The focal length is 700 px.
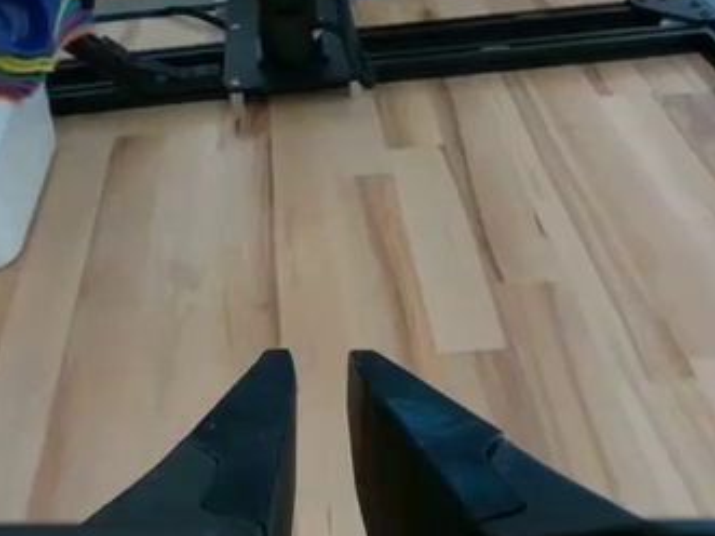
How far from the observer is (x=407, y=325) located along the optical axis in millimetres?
443

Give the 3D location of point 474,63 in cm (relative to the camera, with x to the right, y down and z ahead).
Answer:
(10.2, -18.3, 64.7)

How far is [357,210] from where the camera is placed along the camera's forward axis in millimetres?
520

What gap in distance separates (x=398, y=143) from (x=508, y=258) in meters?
0.15

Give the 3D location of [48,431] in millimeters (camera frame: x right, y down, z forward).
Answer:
(-178, 94, 386)

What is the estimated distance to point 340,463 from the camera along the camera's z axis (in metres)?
0.38

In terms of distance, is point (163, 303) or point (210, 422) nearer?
point (210, 422)

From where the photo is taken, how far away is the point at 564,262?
1.577ft

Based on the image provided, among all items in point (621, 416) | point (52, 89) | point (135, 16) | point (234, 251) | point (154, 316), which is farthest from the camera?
point (135, 16)

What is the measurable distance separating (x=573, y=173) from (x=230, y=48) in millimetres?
321

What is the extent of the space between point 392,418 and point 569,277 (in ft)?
1.34

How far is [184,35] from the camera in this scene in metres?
0.71

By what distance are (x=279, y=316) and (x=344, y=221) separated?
9.9cm

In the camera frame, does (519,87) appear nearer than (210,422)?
No

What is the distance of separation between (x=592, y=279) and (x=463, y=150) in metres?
0.15

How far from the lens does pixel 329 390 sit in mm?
409

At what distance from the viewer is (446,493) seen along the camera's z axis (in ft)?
0.23

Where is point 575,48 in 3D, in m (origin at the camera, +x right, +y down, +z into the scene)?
(0.191, -0.196, 0.653)

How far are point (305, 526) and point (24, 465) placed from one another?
0.526ft

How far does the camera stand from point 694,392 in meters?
0.41

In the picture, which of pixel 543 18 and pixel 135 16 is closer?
pixel 543 18

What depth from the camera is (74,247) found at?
1.619 feet

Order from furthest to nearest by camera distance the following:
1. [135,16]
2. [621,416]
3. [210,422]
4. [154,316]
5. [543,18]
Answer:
[135,16] → [543,18] → [154,316] → [621,416] → [210,422]
